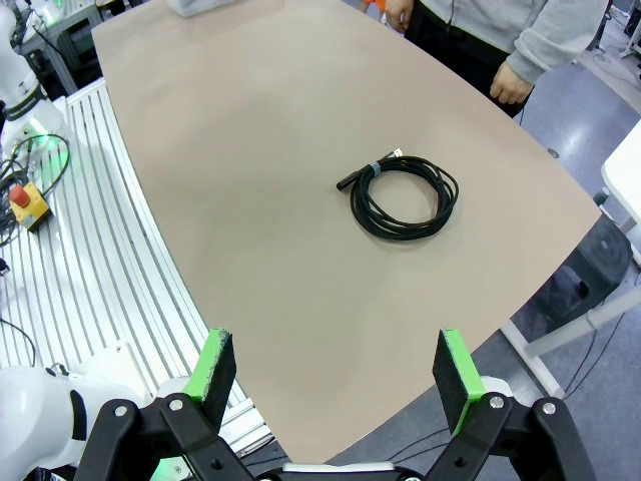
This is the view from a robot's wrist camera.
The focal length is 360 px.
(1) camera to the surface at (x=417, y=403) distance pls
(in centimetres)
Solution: 120.3 centimetres.
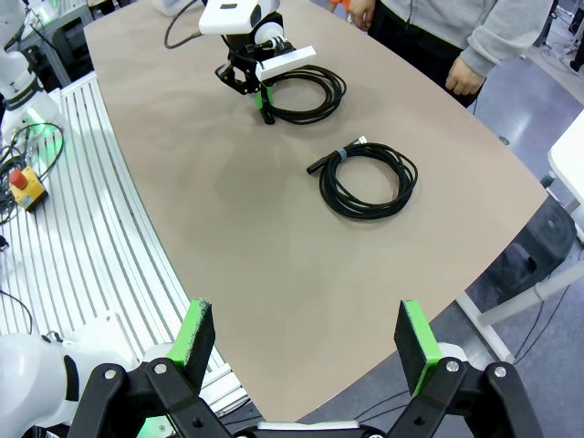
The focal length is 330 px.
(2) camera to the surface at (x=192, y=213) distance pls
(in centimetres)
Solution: 45.1 centimetres.
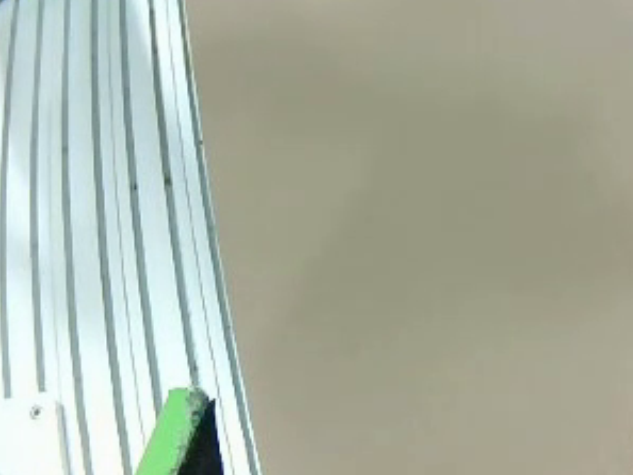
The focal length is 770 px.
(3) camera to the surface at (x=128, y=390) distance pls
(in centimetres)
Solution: 55.8 centimetres.
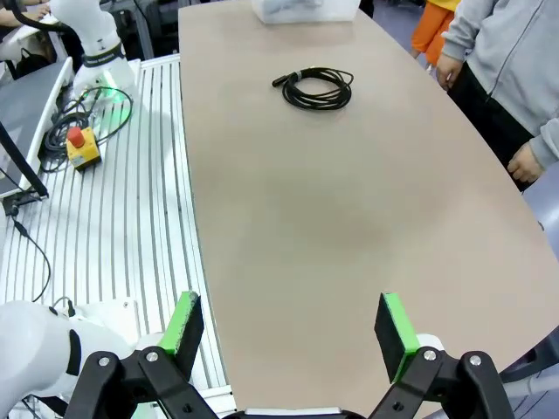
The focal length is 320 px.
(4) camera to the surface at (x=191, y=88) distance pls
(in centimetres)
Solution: 60.5 centimetres.
